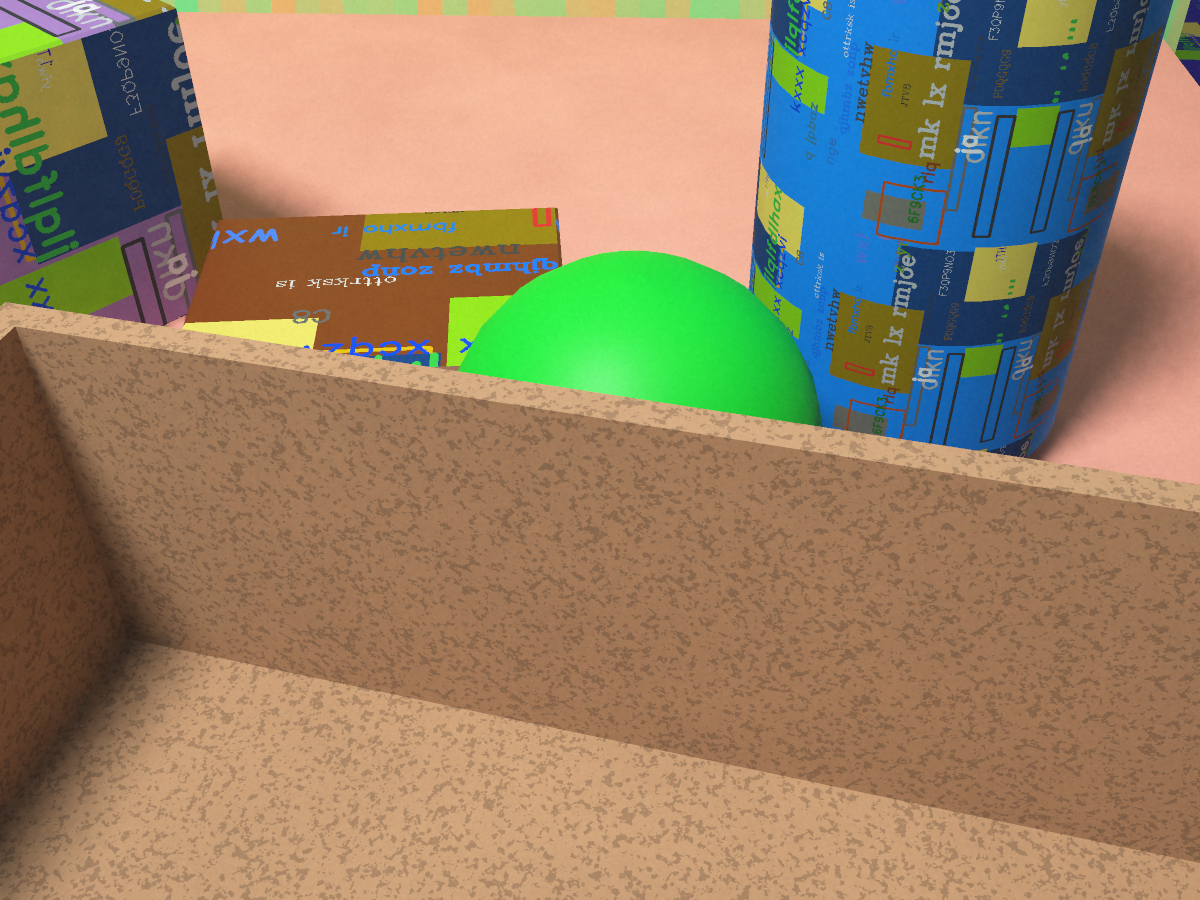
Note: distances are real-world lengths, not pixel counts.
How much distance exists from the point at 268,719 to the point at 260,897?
1.41 inches

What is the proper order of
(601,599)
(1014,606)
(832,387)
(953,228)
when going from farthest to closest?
(832,387) → (953,228) → (601,599) → (1014,606)

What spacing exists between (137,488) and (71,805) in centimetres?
5.5

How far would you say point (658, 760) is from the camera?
220mm

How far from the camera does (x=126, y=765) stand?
220 mm

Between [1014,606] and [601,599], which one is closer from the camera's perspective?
[1014,606]

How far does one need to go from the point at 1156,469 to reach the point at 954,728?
118 millimetres

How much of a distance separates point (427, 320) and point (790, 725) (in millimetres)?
126

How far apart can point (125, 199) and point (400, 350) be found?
0.292 ft

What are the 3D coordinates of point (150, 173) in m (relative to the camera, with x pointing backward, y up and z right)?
(-0.310, 0.068, -0.110)

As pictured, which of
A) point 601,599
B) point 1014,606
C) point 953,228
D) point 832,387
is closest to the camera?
point 1014,606

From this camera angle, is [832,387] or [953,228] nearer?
[953,228]

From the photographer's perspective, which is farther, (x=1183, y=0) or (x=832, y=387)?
(x=1183, y=0)

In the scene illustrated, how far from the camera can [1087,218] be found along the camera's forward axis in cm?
24.0

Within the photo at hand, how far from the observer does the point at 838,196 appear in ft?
0.783

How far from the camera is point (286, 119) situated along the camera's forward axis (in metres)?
0.429

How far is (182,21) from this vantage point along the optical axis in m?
0.498

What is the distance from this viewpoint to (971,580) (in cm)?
17.9

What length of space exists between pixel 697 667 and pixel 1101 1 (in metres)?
0.128

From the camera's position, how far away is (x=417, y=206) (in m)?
0.382

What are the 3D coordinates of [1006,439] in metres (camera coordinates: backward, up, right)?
(-0.269, 0.002, 0.086)

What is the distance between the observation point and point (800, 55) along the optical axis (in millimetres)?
232

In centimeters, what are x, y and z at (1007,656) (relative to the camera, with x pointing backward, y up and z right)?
(-18.6, -3.0, 6.0)
